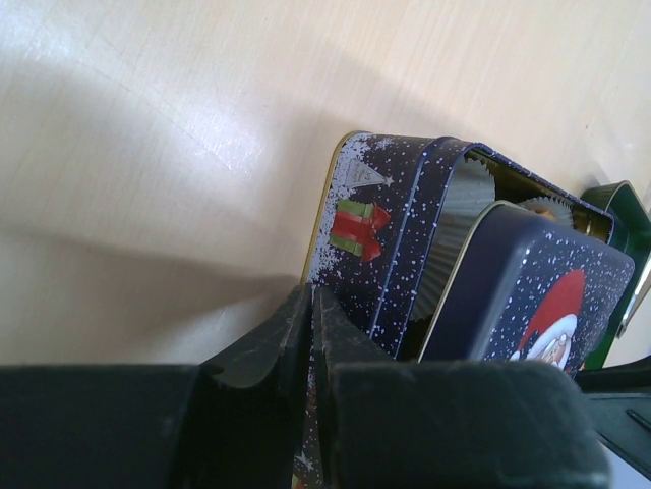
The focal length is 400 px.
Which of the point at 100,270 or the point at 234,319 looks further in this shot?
the point at 234,319

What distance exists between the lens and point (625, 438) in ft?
0.72

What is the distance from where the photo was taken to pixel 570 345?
0.18 metres

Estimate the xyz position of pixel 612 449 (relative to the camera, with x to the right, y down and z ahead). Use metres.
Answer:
(0.160, 0.112, 0.222)

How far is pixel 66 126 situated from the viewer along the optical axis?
0.10 meters

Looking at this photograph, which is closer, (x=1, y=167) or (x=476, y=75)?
(x=1, y=167)

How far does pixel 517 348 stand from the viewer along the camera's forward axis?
137 mm

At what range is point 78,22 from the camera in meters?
0.10

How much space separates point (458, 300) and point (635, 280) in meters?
0.41

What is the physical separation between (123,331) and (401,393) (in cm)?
11.6

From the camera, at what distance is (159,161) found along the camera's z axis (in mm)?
117

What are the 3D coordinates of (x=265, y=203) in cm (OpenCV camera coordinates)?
(-2.2, -1.7, 14.3)

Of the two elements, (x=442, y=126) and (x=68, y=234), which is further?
(x=442, y=126)

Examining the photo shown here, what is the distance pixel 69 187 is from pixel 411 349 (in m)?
0.11

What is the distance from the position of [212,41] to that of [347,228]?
0.07 metres

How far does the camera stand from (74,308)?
113 mm

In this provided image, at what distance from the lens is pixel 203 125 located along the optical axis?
122 millimetres
